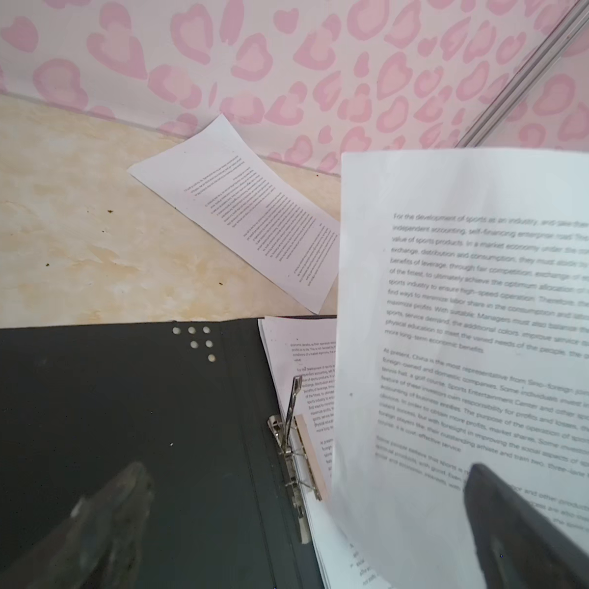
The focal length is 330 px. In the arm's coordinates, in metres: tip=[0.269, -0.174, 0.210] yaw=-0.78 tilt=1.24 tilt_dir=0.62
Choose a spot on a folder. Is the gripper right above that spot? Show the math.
Folder: at (3, 420)
Going straight down, the gripper lands at: (164, 561)
Error right in the image: about -0.125 m
Error up in the image: about 0.068 m
Image right, in the arm's axes = (cos(yaw), sin(yaw)) = (cos(-0.78), sin(-0.78)) = (0.711, -0.703)
Image up, in the arm's axes = (-sin(yaw), cos(yaw)) = (0.703, 0.711)
Move = error right * image right + error up * image up = -0.125 * (0.711, -0.703) + 0.068 * (0.703, 0.711) = (-0.041, 0.136) m
Target = tip + move = (0.269, -0.174) + (-0.041, 0.136) = (0.228, -0.038) m
Distance to move = sqrt((-0.041)^2 + 0.136^2) = 0.142 m
Lined up (within 0.02 m)? 0.142 >= 0.02, so no
